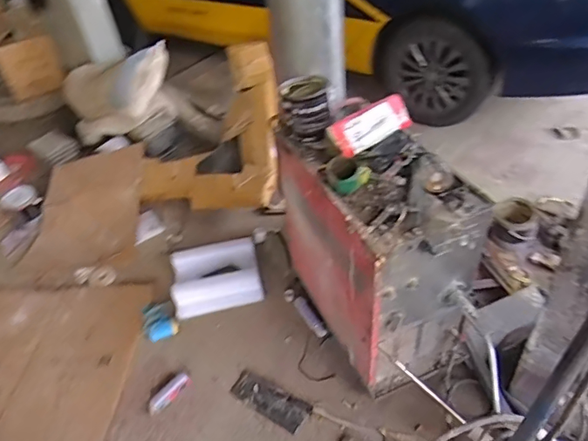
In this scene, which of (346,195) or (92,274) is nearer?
(346,195)

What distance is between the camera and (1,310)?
6.639ft

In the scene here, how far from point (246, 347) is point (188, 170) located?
3.258 ft

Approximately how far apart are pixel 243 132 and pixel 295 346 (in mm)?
1144

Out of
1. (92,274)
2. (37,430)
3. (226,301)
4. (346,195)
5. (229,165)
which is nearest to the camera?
(346,195)

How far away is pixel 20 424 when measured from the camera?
1.64 m

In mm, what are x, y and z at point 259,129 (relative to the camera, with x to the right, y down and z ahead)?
(-166, -439, 2351)

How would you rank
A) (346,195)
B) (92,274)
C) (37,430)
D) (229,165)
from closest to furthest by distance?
1. (346,195)
2. (37,430)
3. (92,274)
4. (229,165)

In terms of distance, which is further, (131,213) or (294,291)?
(131,213)

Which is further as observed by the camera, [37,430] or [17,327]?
[17,327]

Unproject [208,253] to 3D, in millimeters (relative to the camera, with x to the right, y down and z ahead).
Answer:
(-353, 136, 2029)

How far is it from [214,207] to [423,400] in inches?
47.50

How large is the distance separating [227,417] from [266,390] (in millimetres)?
154

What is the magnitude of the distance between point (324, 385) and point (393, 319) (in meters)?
0.46

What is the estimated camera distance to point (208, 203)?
2.22 metres

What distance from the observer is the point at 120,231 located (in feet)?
7.26

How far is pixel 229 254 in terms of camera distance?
202.4 cm

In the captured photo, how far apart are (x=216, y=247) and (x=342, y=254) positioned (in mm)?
859

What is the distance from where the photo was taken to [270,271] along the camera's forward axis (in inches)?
77.33

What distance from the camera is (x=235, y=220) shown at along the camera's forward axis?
91.84 inches

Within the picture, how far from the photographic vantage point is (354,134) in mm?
1383

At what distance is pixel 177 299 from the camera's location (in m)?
1.95

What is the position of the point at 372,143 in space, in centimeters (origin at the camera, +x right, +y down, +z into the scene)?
(22.4, -22.1, 140.1)
